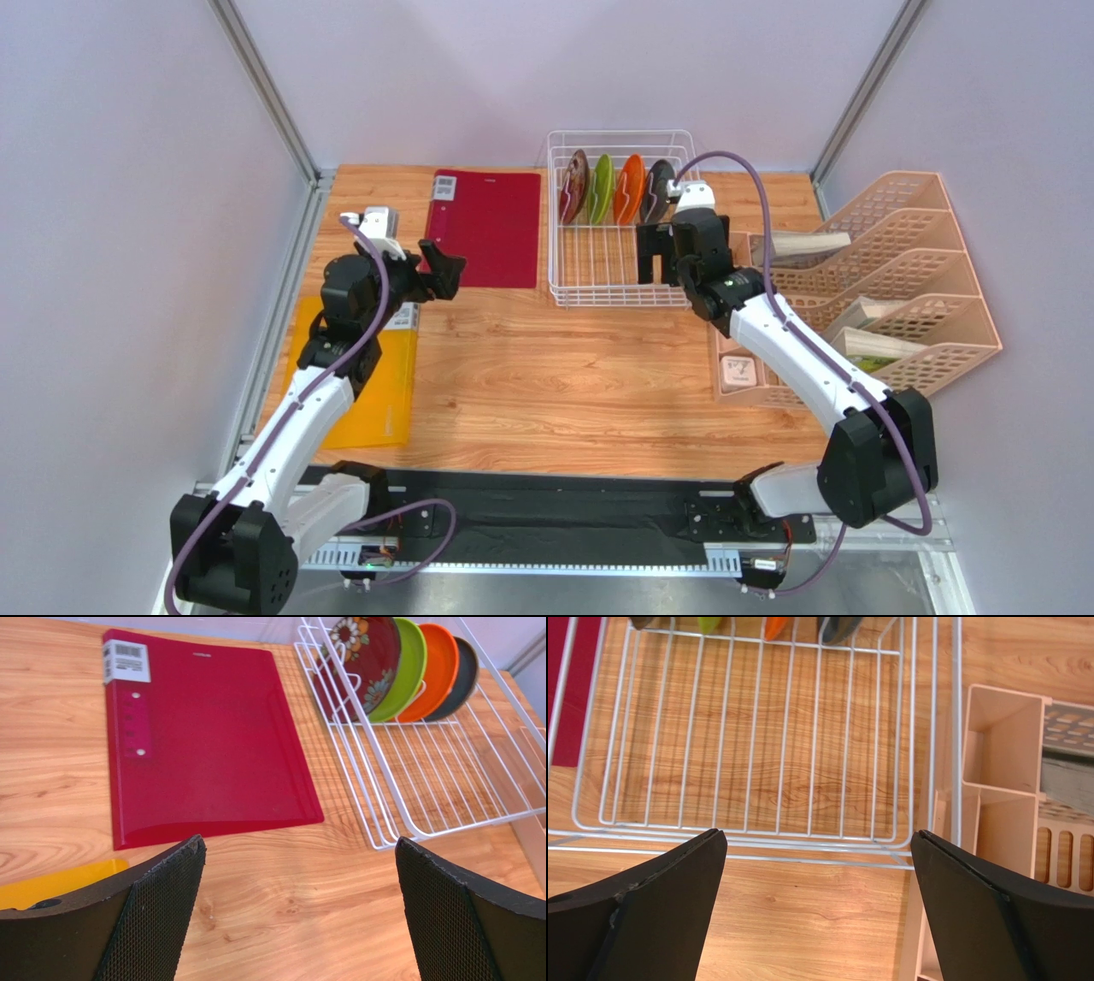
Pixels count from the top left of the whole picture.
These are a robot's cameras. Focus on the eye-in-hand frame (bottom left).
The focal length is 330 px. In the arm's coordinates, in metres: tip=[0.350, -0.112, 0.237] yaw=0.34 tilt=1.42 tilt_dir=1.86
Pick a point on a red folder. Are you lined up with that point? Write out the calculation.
Red folder: at (201, 739)
Where the gripper would land if it went straight down: (233, 928)
Gap right in the picture ~ -0.068 m
Gap up in the picture ~ 0.225 m
Picture right, in the arm's axes = (cos(yaw), sin(yaw)) = (cos(0.34), sin(0.34)) = (0.943, 0.333)
Picture up, in the arm's axes = (-sin(yaw), cos(yaw)) = (-0.333, 0.943)
Move = gap right * picture right + gap up * picture up = -0.068 * (0.943, 0.333) + 0.225 * (-0.333, 0.943) = (-0.139, 0.190) m
New position = tip + move = (0.350, -0.112) + (-0.139, 0.190) = (0.211, 0.078) m
Distance to move = sqrt((-0.139)**2 + 0.190**2) = 0.235 m
Lined up (within 0.02 m)? 0.235 >= 0.02, so no
